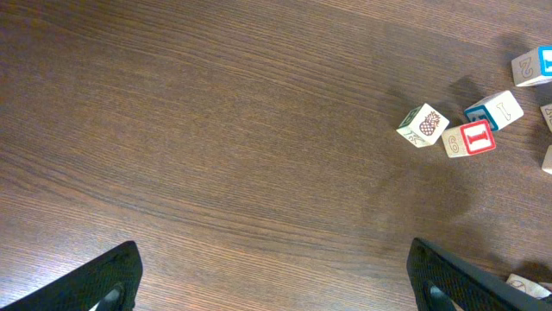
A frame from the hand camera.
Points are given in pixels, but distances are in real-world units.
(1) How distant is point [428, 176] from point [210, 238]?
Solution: 23.8 cm
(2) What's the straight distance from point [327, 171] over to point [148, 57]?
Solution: 22.8 cm
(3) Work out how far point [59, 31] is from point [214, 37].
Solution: 16.8 cm
